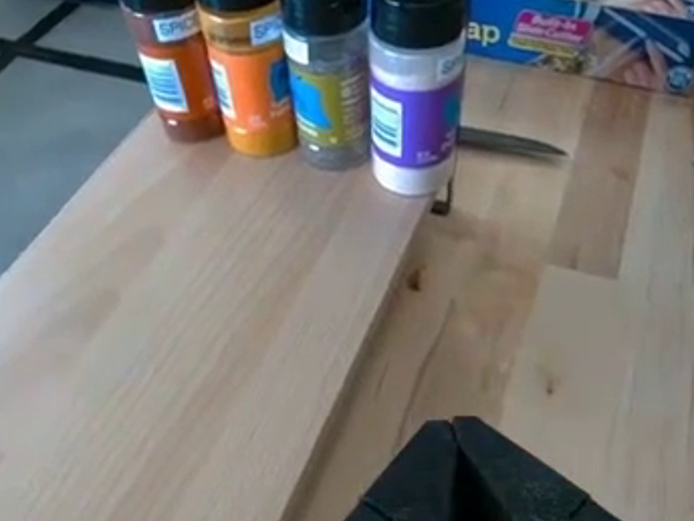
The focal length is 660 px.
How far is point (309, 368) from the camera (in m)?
0.304
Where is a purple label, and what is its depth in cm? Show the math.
Location: (412, 116)
Endpoints: (372, 120), (458, 120)
Span in the image = 458 - 372 = 86 px
Real span ≈ 4.5 cm
Distance from the camera = focal length · real span / span in the image = 660 · 4.5 / 86 = 34.5 cm
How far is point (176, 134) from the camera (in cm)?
39.8
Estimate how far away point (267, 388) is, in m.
0.298
